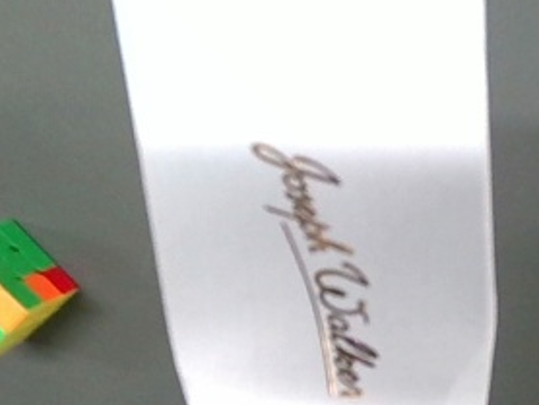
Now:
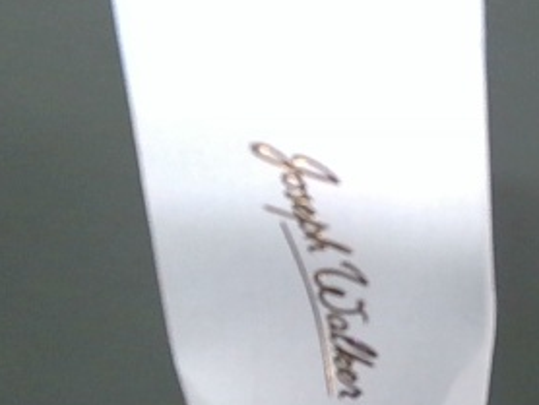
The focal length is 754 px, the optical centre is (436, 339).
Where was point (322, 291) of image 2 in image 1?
moved
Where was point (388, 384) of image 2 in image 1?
moved
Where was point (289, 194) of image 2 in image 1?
moved
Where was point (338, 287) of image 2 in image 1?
moved
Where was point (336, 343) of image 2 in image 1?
moved
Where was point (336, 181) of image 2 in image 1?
moved
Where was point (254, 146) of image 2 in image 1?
moved
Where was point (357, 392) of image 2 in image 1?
moved
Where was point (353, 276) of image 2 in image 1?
moved
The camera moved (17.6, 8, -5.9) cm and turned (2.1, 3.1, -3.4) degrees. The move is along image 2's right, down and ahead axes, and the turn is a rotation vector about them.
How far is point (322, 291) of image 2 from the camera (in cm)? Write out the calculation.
Match in image 1: it moved, so can't triangulate
Depth by eye ~ 7.6 cm
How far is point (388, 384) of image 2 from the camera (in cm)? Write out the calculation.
Match in image 1: it moved, so can't triangulate
Depth by eye ~ 8.1 cm
